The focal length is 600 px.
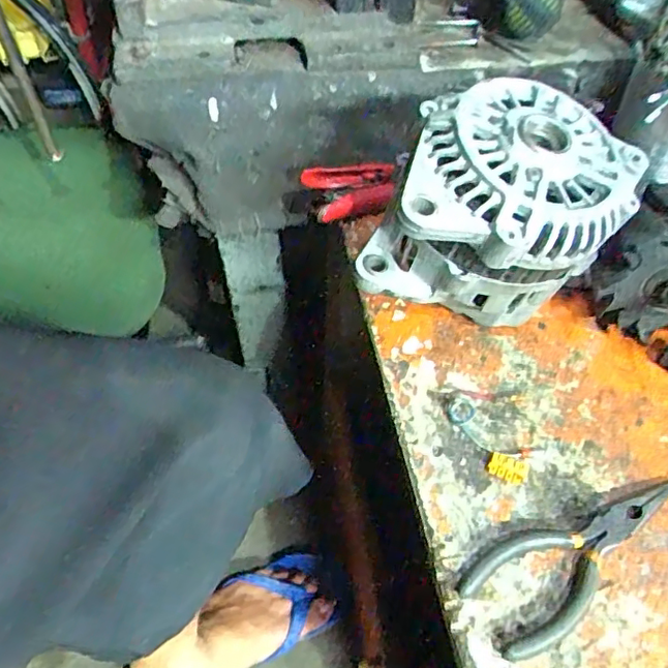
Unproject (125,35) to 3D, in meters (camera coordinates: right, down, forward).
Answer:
(-0.169, -0.242, 0.489)

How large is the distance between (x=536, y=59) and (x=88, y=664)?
2.646 feet

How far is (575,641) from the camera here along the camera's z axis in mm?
314

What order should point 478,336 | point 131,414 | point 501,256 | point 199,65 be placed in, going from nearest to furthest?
point 131,414 → point 501,256 → point 478,336 → point 199,65

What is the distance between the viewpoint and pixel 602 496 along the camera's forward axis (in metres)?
0.366

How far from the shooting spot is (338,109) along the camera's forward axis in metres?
0.523

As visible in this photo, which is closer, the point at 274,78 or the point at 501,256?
the point at 501,256

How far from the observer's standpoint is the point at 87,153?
2.685ft

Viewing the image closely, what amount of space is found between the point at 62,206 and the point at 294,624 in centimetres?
59.6

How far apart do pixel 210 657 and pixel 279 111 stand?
1.904ft

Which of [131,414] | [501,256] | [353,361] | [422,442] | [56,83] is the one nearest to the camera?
[131,414]

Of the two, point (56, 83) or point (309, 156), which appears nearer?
point (309, 156)

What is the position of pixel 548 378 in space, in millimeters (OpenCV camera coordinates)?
(149, 31, 418)

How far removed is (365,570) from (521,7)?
2.140 feet

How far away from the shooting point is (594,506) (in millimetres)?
363

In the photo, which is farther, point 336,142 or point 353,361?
point 353,361

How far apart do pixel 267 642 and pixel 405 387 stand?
448mm

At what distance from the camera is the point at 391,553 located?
0.772 metres

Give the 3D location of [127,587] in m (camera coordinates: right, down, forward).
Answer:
(-0.134, 0.164, 0.390)

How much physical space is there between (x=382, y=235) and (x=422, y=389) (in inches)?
4.37

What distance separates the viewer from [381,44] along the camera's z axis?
0.506 m

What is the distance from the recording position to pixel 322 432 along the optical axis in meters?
0.790

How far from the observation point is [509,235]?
0.339 meters
